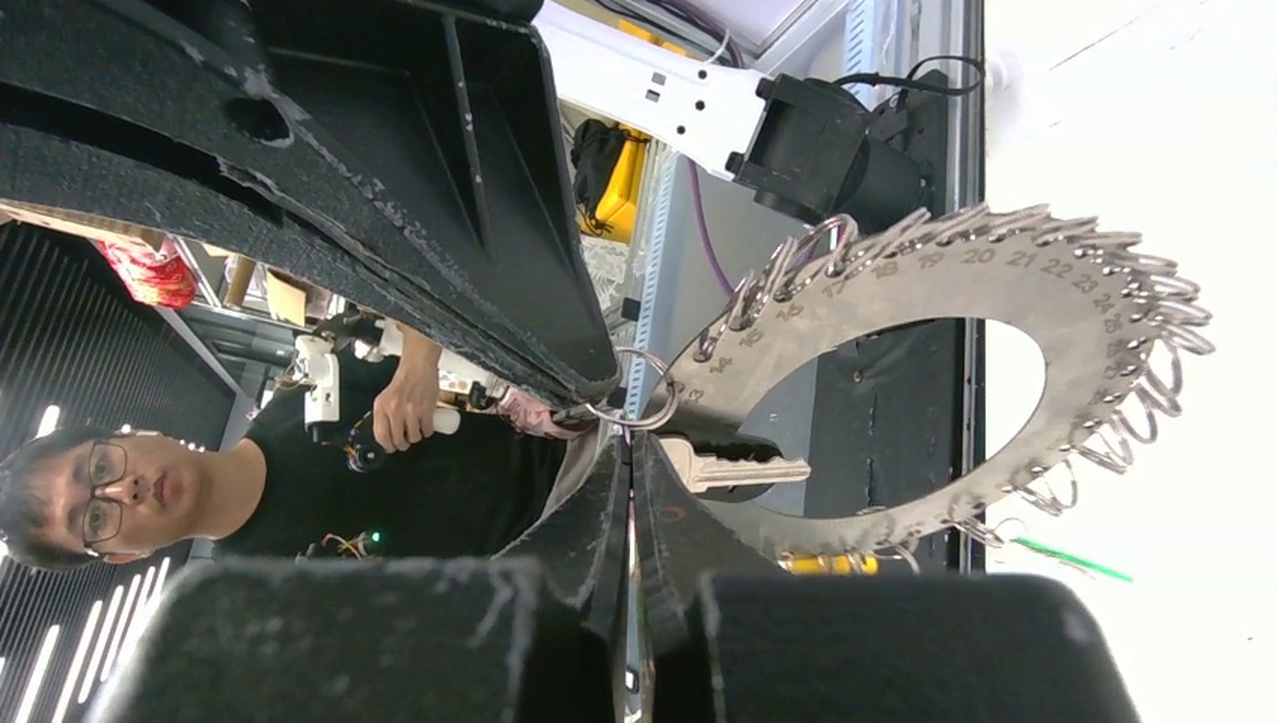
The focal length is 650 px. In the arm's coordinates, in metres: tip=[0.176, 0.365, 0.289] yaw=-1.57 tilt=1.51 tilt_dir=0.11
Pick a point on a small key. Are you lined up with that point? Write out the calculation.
Small key: at (707, 473)
Going straight down, the gripper lands at: (1246, 583)
Error right in the picture ≈ -0.013 m
Error up in the picture ≈ 0.004 m
Picture right, in the arm's axes = (cos(yaw), sin(yaw)) = (cos(-1.57), sin(-1.57)) = (0.001, -1.000)
Picture up, in the arm's axes = (-sin(yaw), cos(yaw)) = (1.000, 0.001)
Move = error right · picture right + error up · picture up = -0.013 · (0.001, -1.000) + 0.004 · (1.000, 0.001) = (0.004, 0.013) m
New position = tip + move = (0.176, 0.365) + (0.004, 0.013) = (0.180, 0.378) m
Distance to move = √(0.004² + 0.013²) = 0.014 m
Lined up (within 0.02 m)? 0.014 < 0.02, so yes
